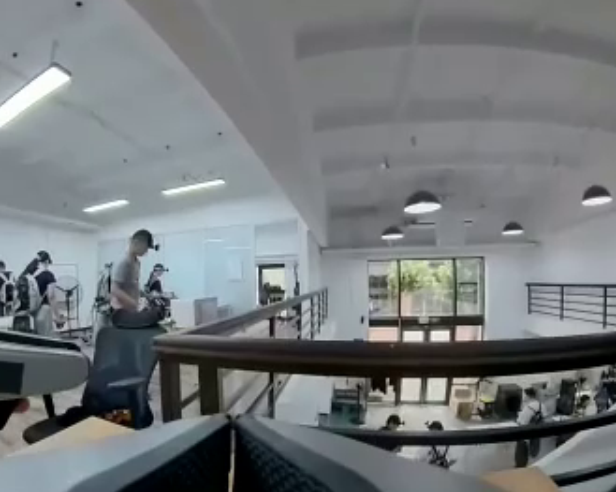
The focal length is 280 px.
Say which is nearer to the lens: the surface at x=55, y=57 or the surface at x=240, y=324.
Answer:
surface at x=240, y=324
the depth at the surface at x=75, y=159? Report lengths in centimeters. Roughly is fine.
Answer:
420
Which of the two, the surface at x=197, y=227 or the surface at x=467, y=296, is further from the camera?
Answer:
surface at x=467, y=296
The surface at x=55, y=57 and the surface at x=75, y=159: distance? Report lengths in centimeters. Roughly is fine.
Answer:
278
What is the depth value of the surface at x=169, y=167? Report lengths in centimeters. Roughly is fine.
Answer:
521
